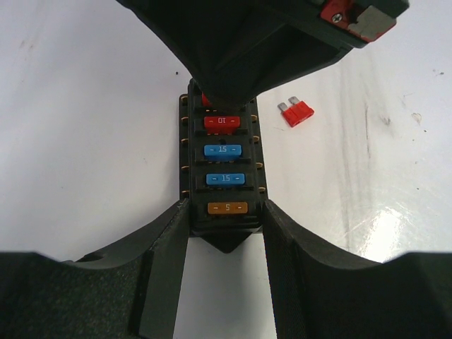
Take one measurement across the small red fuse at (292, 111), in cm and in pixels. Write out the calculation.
Actual size ≈ 1.7 cm
Endpoints: (284, 116), (305, 104)
Size in pixels = √((305 − 284)² + (116 − 104)²) = 24 px
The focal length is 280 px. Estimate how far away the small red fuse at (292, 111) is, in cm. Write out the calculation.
Distance from the camera = focal length × actual size / size in pixels = 280 × 1.7 / 24 = 19.8 cm
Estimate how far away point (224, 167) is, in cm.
14.8
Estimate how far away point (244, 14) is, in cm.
9.2
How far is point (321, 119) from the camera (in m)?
0.19
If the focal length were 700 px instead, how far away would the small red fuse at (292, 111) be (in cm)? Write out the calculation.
Distance from the camera = focal length × actual size / size in pixels = 700 × 1.7 / 24 = 49.6 cm
